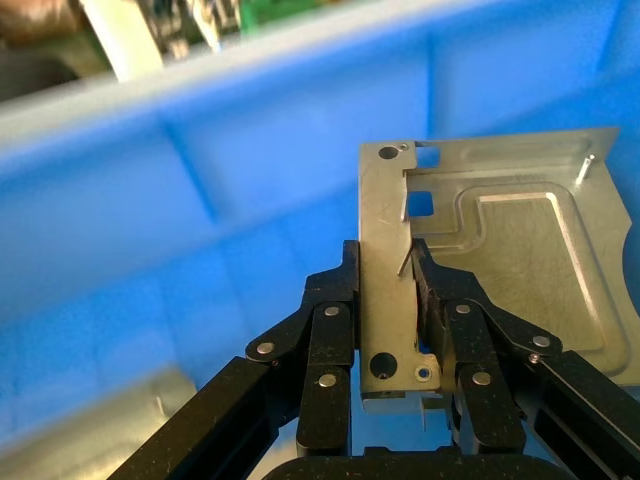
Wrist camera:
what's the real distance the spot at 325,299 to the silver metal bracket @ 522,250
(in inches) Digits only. 4.0
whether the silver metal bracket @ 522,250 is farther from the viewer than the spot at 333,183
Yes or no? no
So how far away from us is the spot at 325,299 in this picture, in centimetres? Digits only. 12.8
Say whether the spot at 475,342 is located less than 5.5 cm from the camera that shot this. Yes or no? no
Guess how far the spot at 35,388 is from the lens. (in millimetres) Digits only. 189
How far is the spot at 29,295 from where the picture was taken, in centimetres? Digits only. 20.8
